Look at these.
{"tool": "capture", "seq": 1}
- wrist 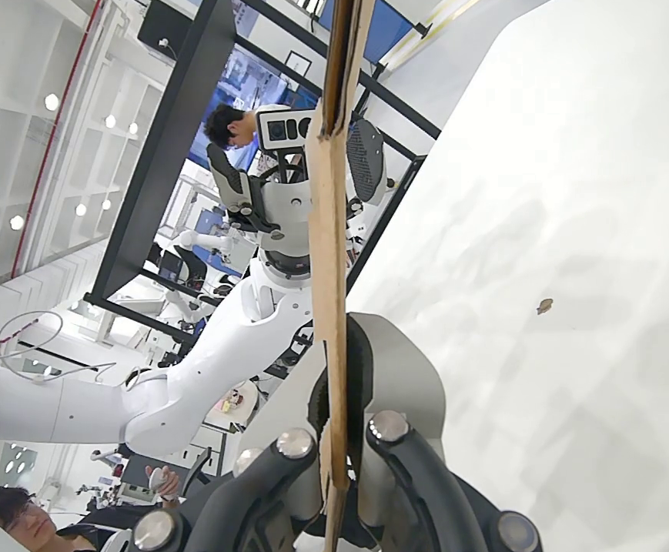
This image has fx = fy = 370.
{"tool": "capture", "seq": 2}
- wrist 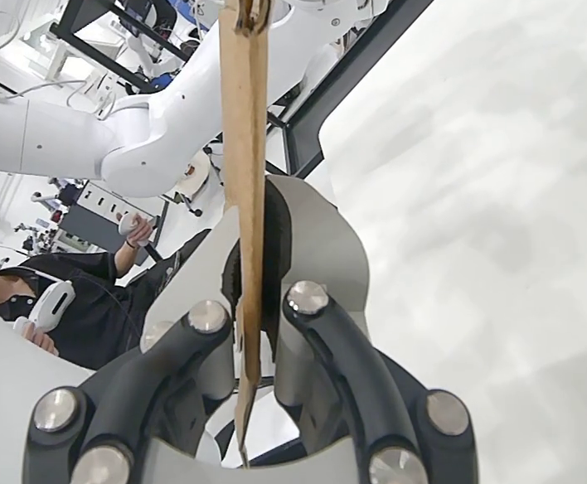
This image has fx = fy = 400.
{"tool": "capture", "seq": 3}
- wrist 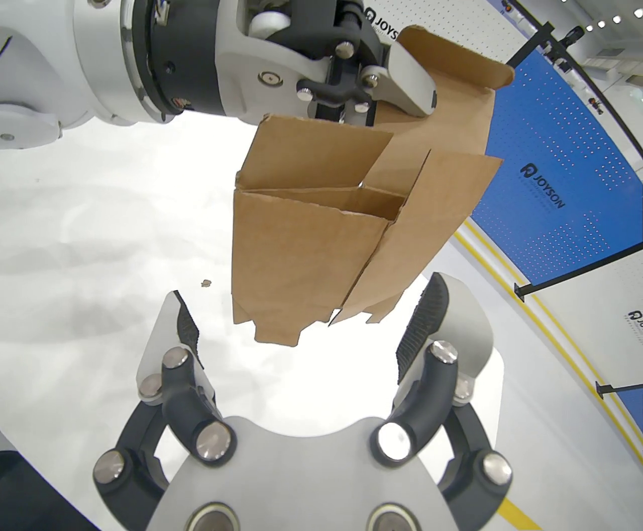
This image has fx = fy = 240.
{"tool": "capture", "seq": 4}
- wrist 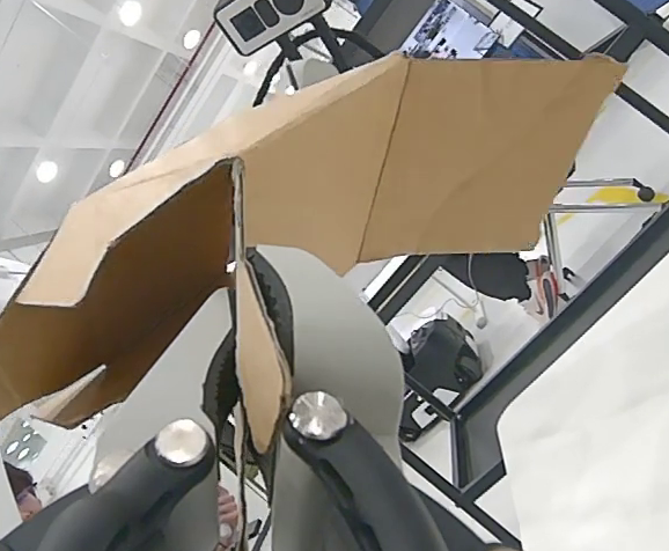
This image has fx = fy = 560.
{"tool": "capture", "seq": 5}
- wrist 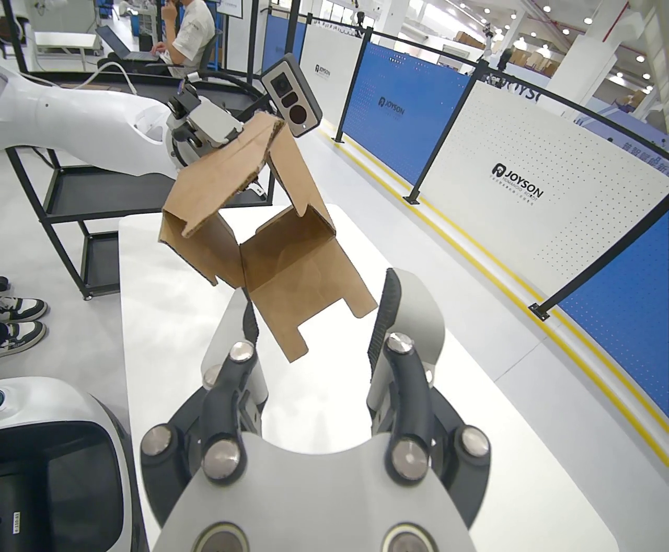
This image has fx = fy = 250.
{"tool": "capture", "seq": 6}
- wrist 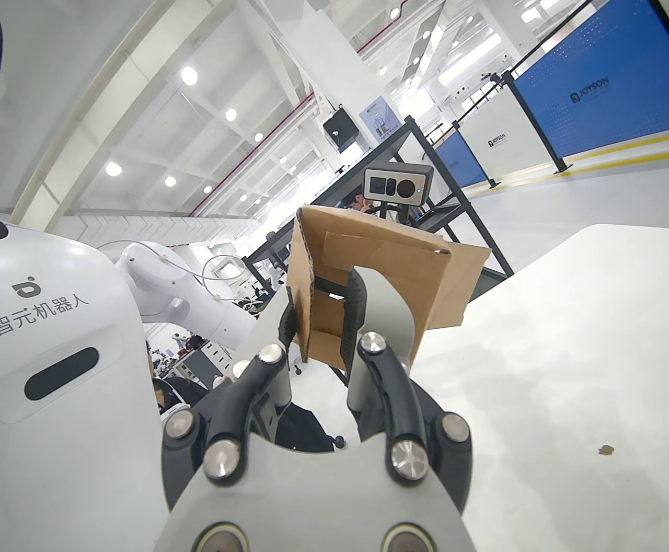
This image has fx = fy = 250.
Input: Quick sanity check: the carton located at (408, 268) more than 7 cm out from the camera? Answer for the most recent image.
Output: Yes
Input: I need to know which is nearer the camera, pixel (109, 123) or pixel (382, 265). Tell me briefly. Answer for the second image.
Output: Pixel (382, 265).
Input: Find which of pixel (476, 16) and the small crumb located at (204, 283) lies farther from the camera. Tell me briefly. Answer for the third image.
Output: Pixel (476, 16) is farther.
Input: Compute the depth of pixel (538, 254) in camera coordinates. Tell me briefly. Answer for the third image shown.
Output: Roughly 182.8 cm from the viewpoint.
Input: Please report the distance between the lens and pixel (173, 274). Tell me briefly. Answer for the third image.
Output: 31.8 cm or so.
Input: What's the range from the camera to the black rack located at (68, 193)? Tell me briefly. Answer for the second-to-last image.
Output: I'd say 72.8 cm.
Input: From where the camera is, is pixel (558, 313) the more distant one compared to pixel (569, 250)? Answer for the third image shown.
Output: Yes
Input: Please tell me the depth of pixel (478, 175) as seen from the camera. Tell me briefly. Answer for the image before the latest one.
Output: Somewhere near 164.2 cm.
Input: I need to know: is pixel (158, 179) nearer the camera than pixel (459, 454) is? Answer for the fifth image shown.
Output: No
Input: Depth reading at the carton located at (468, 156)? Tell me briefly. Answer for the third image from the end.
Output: 19.1 cm or so.
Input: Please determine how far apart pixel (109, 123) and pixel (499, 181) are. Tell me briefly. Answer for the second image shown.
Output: I'd say 40.5 cm.
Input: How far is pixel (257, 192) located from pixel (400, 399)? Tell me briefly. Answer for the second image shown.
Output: I'd say 5.0 cm.
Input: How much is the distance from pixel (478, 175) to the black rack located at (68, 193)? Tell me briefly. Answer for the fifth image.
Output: Estimated: 204.7 cm.
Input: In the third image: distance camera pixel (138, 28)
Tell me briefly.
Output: Somewhere near 9.6 cm.
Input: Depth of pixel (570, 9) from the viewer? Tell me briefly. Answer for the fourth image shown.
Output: It's 350.0 cm away.
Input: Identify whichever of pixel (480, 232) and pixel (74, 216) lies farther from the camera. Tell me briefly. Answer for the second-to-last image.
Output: Pixel (480, 232), by depth.
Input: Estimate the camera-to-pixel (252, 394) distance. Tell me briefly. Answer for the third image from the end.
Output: 10.1 cm.
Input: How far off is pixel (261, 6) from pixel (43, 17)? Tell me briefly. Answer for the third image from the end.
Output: That's roughly 436.1 cm.
